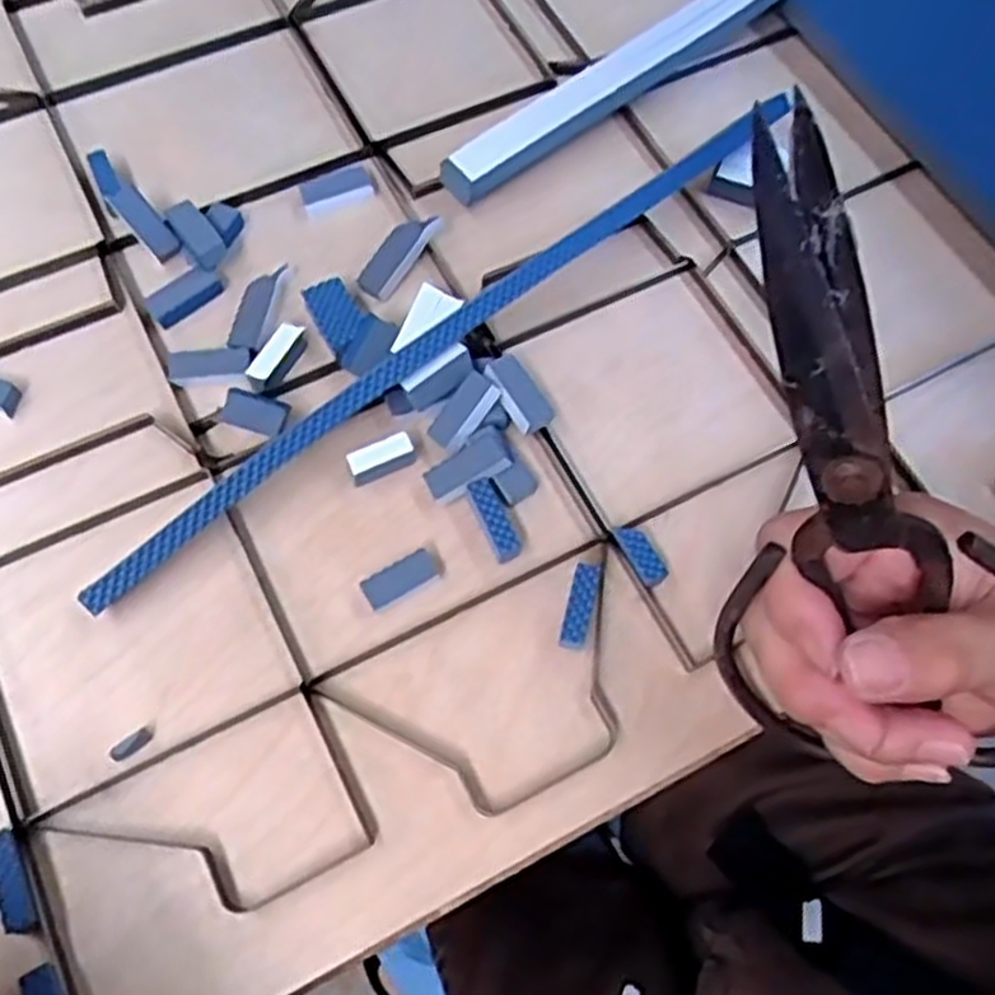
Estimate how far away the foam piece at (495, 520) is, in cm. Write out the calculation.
Endpoints: (478, 480), (515, 557)
Real span ~ 3.0 cm
Span in pixels = sqrt((515 - 478)**2 + (557 - 480)**2) = 85 px
Focal length ~ 920 px
Depth = focal length * real span / span in pixels = 920 * 3.0 / 85 = 32.5 cm
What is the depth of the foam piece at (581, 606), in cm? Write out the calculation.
Endpoints: (593, 563), (572, 650)
Real span ~ 3.1 cm
Span in pixels = sqrt((593 - 572)**2 + (650 - 563)**2) = 89 px
Depth = focal length * real span / span in pixels = 920 * 3.1 / 89 = 32.0 cm
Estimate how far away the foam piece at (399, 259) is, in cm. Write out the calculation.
Endpoints: (436, 216), (375, 299)
Real span ~ 4.1 cm
Span in pixels = sqrt((436 - 375)**2 + (299 - 216)**2) = 103 px
Depth = focal length * real span / span in pixels = 920 * 4.1 / 103 = 36.6 cm
